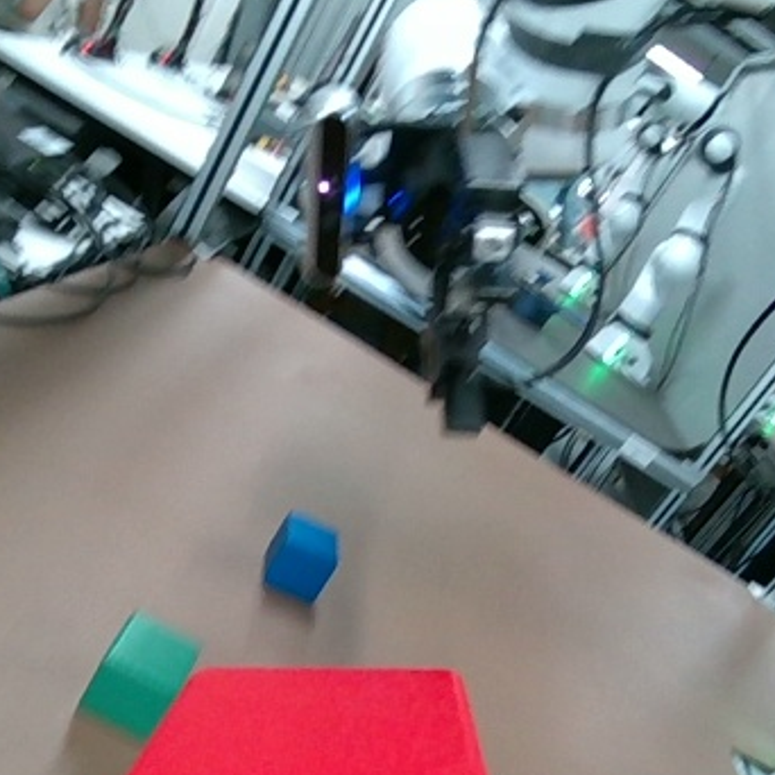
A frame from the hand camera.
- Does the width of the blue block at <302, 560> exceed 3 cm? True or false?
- True
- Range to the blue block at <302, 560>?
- 74.8 cm
